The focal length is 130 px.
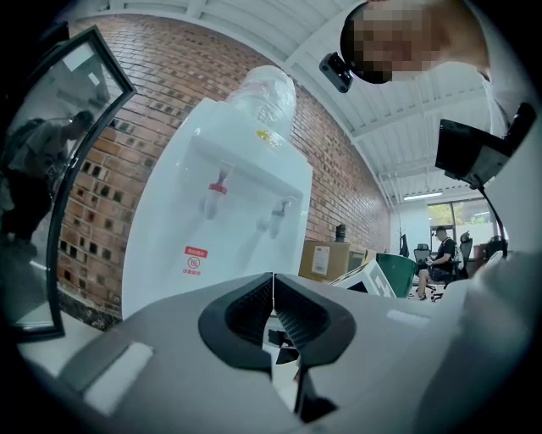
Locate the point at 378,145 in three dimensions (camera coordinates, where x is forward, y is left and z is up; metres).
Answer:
(1.948, -2.154, 1.403)

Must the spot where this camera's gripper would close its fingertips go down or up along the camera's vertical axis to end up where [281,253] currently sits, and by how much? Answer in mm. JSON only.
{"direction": "down", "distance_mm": 27}

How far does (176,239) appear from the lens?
0.155m

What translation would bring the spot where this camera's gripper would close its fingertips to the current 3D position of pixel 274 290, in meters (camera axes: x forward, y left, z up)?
(-0.009, 0.005, -0.012)

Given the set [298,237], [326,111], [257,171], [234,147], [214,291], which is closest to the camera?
[214,291]

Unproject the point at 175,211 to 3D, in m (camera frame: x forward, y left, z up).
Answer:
(0.152, 0.131, 0.004)

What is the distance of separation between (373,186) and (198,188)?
2.977 m

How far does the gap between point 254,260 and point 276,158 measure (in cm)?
20.0

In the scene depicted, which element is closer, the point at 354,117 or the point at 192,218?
the point at 192,218

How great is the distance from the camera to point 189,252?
16.8 cm

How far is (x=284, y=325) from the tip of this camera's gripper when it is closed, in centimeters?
4.6

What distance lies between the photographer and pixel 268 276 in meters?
0.100

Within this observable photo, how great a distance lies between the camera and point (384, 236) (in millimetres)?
2532

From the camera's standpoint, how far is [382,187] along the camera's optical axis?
2.644 meters

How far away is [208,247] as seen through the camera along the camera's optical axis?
0.186 meters

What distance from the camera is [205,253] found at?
0.597ft

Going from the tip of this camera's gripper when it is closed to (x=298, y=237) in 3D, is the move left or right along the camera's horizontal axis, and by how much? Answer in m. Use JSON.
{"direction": "right", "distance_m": 0.049}

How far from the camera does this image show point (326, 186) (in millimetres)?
1069

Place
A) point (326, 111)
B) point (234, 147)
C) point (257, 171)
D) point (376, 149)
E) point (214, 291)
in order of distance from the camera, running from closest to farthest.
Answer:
point (214, 291)
point (234, 147)
point (257, 171)
point (326, 111)
point (376, 149)

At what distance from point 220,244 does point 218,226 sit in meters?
0.029

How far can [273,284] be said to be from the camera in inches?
3.97

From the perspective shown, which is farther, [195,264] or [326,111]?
[326,111]

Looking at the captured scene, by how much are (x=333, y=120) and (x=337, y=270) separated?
183.5 centimetres

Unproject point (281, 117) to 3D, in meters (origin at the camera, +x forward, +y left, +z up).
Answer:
(0.310, -0.029, 0.275)

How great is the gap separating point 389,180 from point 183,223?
3.755 metres

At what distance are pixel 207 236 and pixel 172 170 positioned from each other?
109 millimetres

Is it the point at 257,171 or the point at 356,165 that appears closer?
the point at 257,171
